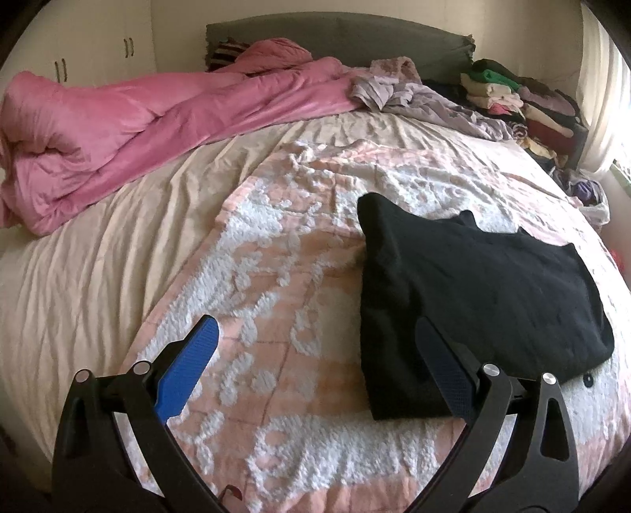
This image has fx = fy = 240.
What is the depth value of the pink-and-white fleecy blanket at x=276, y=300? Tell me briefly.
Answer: 22.4 centimetres from the camera.
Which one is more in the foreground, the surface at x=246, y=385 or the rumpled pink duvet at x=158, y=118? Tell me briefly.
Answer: The surface at x=246, y=385, it seems.
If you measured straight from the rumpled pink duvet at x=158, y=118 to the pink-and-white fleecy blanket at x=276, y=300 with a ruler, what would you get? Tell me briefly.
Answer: Approximately 62.6 centimetres.
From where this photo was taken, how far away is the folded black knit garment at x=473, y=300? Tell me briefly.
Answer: 19.2 centimetres, roughly.
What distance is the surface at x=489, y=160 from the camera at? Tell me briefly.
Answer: I'd estimate 55.5 centimetres.
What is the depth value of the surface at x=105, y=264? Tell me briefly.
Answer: Close to 25.9 centimetres.
